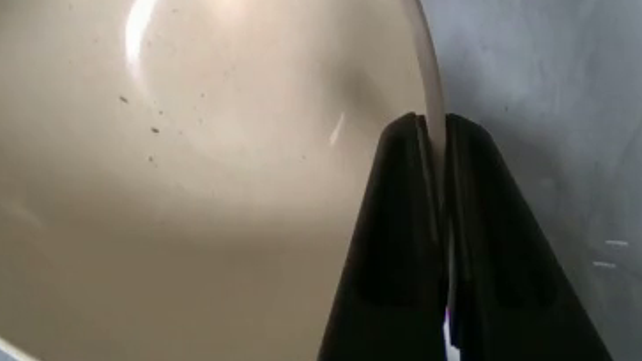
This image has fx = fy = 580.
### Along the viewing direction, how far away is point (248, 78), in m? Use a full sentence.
The range from the camera to point (248, 78) is 0.205 m.

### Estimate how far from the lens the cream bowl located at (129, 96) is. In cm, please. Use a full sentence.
The camera sees the cream bowl located at (129, 96) at a depth of 21.6 cm.

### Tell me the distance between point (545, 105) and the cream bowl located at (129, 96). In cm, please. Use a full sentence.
The distance from point (545, 105) to the cream bowl located at (129, 96) is 51.1 cm.

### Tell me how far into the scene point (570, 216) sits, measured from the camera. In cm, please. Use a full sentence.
Point (570, 216) is at a depth of 60.9 cm.

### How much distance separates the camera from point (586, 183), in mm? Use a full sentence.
Point (586, 183) appears at a camera distance of 599 mm.

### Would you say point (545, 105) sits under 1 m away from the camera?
yes

